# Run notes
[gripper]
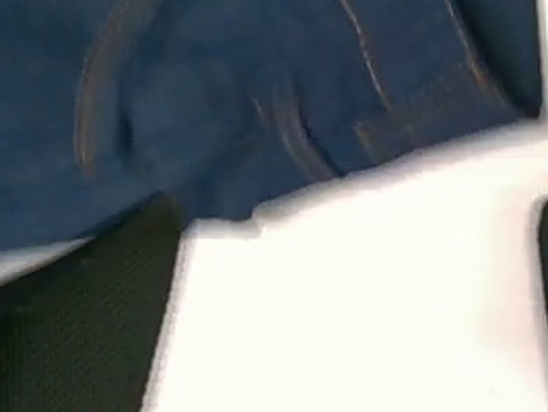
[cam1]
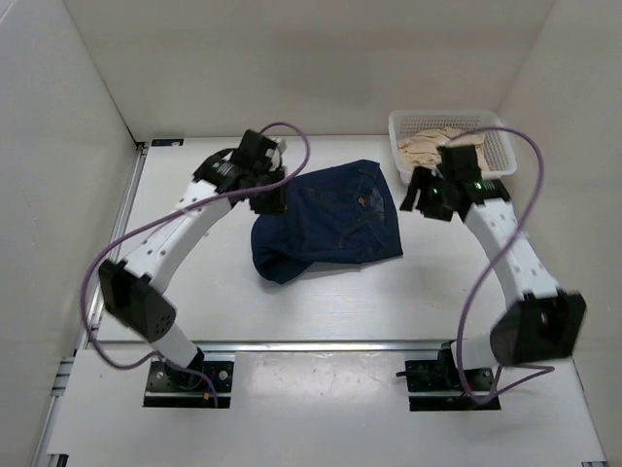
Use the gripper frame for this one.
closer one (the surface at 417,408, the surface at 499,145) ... the surface at 499,145
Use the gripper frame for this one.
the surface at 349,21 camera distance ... 30.8 cm
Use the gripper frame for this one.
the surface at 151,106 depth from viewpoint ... 33.7 cm
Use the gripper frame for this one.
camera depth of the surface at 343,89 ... 31.8 cm
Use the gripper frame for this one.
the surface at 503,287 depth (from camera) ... 33.4 cm
